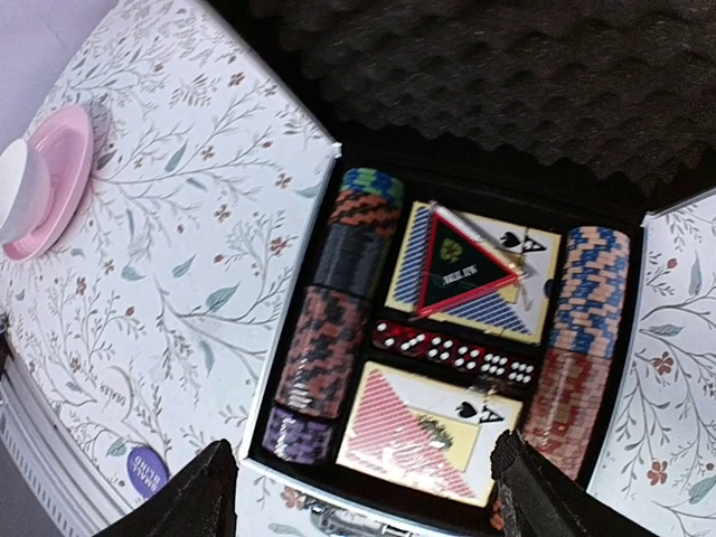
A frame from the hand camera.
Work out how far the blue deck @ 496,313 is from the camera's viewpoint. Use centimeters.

approx. 19.9 centimetres

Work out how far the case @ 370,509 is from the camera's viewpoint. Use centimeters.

approx. 18.2 centimetres

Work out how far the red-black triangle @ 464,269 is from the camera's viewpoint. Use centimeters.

approx. 20.5 centimetres

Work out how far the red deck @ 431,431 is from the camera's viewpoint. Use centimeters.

approx. 19.3 centimetres

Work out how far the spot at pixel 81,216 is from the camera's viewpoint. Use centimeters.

approx. 32.6 centimetres

